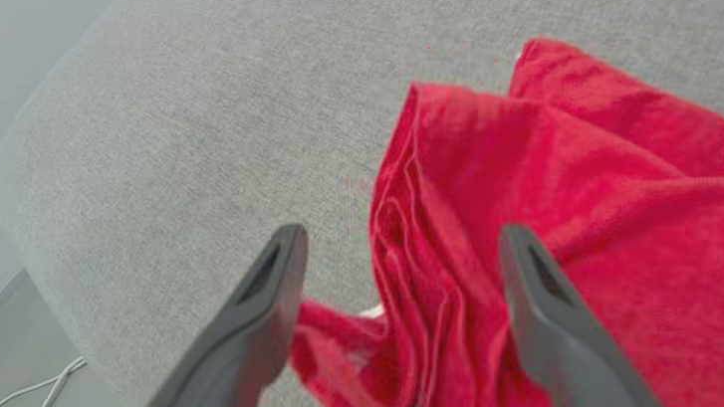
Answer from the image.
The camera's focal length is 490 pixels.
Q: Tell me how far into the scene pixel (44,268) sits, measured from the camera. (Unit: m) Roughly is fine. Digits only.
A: 0.32
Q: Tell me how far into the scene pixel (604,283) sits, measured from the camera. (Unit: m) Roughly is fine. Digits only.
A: 0.11
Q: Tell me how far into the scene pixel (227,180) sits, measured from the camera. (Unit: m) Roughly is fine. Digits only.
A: 0.26
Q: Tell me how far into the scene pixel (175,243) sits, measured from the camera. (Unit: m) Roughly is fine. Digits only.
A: 0.26
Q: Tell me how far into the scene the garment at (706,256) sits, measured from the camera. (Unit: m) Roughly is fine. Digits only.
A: 0.11
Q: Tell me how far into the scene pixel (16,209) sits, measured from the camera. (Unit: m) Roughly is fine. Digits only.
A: 0.37
